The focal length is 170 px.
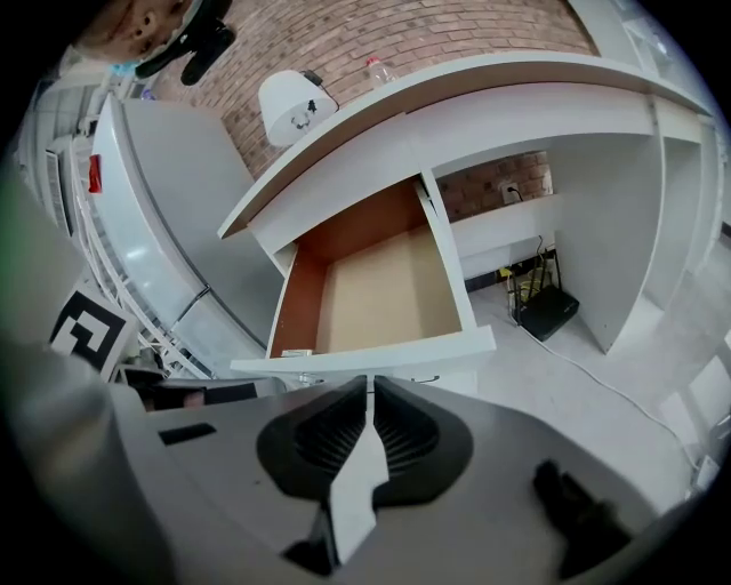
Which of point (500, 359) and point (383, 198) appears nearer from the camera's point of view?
point (383, 198)

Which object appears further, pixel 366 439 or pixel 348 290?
pixel 366 439

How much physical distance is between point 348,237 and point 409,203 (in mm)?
149

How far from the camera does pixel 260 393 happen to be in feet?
0.38

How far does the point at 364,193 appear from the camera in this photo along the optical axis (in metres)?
0.22

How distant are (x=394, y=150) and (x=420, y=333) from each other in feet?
0.82

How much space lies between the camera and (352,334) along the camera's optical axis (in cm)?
30.8

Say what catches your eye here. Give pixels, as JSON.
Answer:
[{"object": "black box", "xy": [546, 311]}]

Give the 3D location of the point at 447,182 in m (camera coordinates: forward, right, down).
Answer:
(0.619, 0.337, -0.453)

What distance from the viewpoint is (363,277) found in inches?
14.29

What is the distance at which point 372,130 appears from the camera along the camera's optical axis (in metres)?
0.17

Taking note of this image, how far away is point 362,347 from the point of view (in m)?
0.28

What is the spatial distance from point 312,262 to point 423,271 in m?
0.26

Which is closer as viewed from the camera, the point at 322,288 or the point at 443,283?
the point at 443,283

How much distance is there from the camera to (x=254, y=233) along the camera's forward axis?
11.71 inches

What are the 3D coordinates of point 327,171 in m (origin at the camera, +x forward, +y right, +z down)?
(0.209, -0.055, -0.163)

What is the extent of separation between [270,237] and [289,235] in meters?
0.05

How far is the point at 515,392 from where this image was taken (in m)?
0.42
